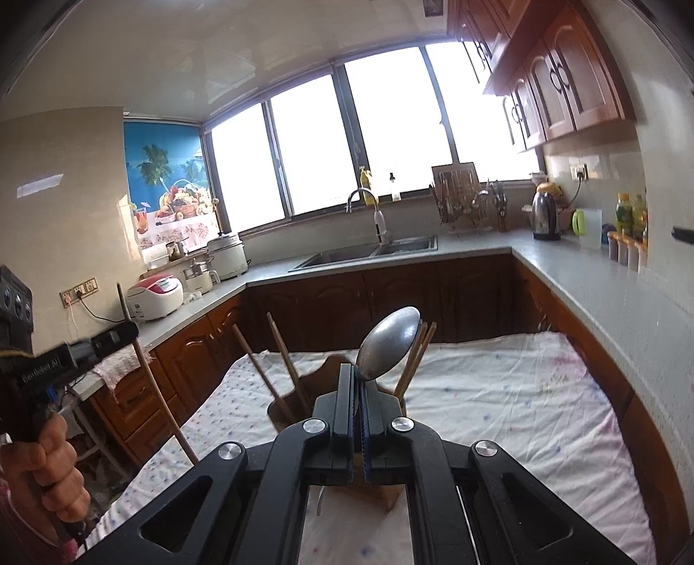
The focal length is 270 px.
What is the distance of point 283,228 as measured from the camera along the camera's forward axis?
1.874 meters

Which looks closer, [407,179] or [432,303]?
[432,303]

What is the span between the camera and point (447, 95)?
138.2 centimetres

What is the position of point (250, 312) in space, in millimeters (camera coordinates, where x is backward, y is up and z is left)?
(-1455, -161, 540)

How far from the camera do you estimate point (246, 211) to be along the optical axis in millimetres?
2005

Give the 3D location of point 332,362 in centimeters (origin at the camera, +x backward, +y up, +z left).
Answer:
(-27.4, -8.3, 1.5)

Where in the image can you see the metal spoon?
(388, 343)

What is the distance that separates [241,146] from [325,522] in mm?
2291

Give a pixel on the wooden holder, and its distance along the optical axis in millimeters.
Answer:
[298,402], 293 millimeters

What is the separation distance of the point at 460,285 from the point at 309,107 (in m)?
1.575

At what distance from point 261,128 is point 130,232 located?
3.986ft

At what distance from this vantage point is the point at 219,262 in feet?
5.308

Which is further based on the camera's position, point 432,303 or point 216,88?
point 216,88

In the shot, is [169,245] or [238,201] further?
[238,201]

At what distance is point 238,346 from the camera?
1.316 meters

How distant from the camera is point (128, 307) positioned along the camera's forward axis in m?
1.119

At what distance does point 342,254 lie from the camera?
61.97 inches

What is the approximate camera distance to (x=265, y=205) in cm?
194.7

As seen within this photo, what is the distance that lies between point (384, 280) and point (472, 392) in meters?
0.843
